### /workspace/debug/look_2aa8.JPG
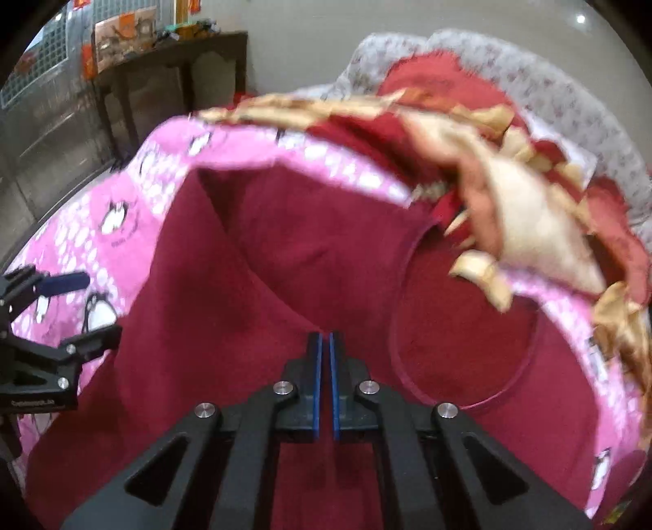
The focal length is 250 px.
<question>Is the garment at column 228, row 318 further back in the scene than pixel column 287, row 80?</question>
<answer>No.</answer>
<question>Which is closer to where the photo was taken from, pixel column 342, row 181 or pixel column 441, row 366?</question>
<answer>pixel column 441, row 366</answer>
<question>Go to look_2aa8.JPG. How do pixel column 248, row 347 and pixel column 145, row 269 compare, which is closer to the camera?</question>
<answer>pixel column 248, row 347</answer>
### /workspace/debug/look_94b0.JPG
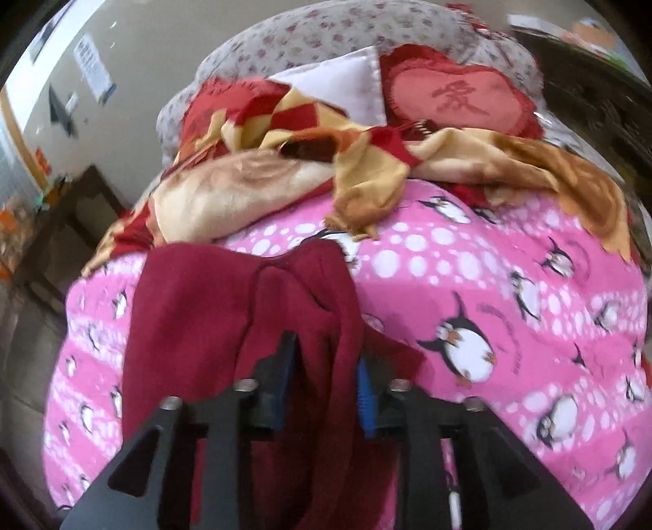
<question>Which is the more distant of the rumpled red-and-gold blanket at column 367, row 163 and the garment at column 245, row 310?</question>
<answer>rumpled red-and-gold blanket</answer>
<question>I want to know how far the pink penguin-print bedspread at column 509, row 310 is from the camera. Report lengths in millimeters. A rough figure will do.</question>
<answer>145</answer>
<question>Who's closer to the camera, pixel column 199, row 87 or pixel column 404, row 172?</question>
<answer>pixel column 404, row 172</answer>
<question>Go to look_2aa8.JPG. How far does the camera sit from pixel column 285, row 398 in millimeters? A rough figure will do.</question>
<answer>70</answer>
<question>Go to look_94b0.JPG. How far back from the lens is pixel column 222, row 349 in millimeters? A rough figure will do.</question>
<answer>126</answer>
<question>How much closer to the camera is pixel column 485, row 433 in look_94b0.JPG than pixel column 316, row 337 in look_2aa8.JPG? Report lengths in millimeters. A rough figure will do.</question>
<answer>59</answer>
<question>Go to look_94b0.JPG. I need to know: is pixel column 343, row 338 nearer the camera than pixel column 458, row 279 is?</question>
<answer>Yes.</answer>
